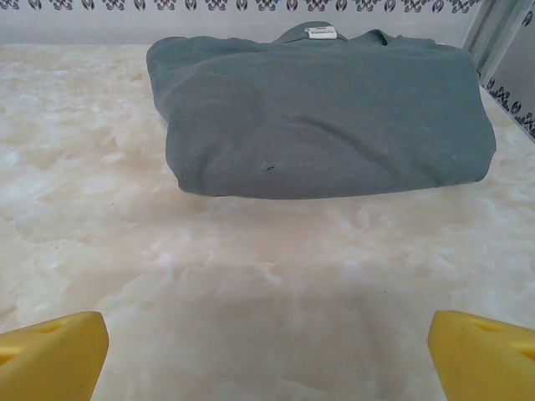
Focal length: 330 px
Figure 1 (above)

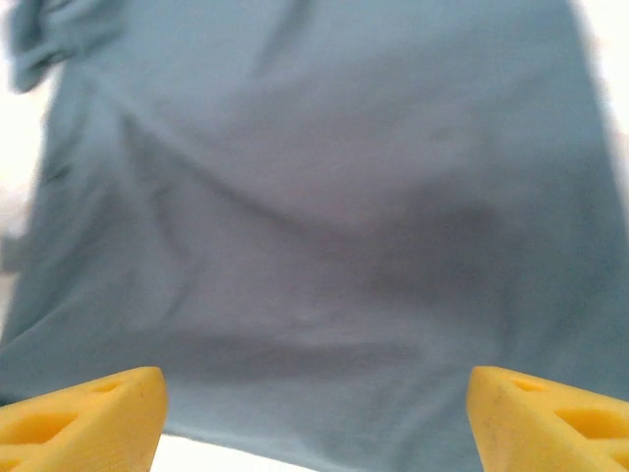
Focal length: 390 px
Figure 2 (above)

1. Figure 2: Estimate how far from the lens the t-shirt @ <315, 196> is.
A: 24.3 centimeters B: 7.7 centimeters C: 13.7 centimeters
A
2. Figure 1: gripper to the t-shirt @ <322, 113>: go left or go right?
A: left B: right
B
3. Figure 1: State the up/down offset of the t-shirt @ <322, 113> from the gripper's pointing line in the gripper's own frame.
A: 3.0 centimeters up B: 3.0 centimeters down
A
